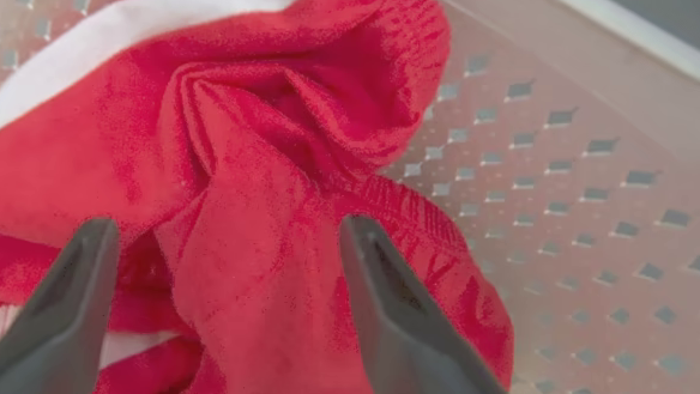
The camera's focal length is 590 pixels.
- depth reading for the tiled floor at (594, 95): tiled floor not visible
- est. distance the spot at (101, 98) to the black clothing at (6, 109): no black clothing in this image
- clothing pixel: (247, 139)
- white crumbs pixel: not in the image
